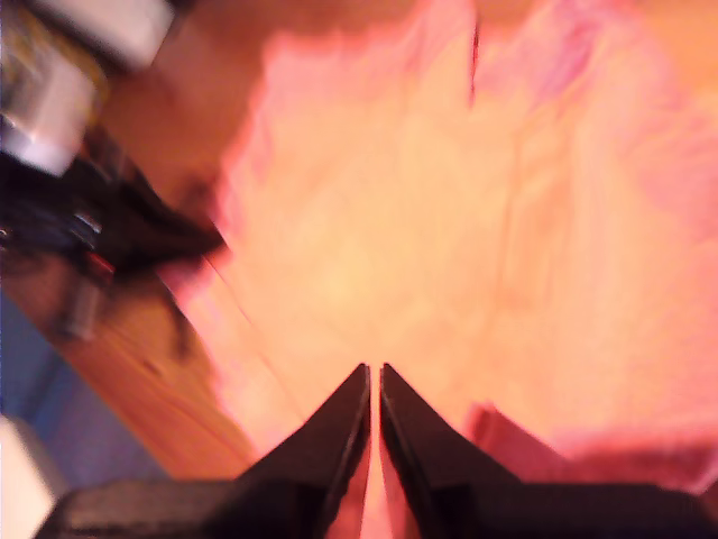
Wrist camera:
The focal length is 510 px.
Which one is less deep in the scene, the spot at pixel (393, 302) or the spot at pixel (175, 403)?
the spot at pixel (393, 302)
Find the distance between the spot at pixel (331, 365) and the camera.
approximately 28.1 cm
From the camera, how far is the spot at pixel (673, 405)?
approximately 18.3 cm
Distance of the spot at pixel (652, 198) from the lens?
approximately 21.8 cm
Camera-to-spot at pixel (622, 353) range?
approximately 20.0 cm
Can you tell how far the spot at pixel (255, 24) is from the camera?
approximately 56.0 cm
